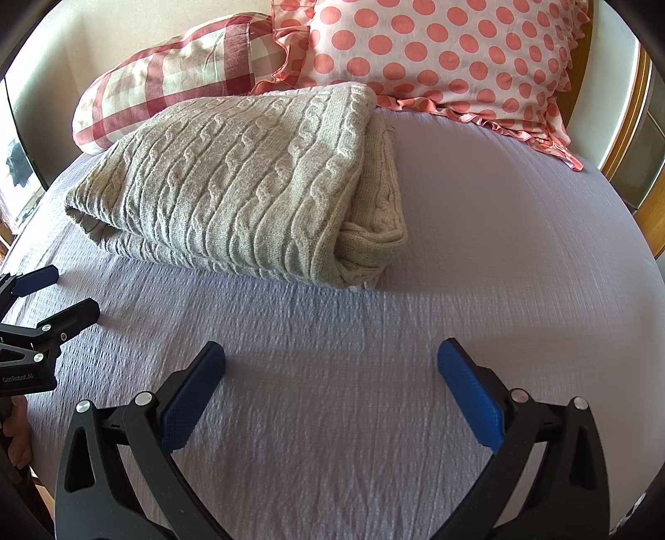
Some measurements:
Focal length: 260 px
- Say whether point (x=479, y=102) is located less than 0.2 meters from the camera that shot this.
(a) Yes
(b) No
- (b) No
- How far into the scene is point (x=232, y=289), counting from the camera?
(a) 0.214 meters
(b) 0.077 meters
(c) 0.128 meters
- (c) 0.128 meters
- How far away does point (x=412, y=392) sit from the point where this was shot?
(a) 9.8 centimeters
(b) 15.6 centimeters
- (a) 9.8 centimeters
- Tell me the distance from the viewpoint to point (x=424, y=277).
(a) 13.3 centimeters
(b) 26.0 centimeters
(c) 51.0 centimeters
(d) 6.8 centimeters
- (a) 13.3 centimeters
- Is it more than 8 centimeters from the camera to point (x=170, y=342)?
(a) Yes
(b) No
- (a) Yes
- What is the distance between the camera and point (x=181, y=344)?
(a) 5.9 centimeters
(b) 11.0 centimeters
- (b) 11.0 centimeters
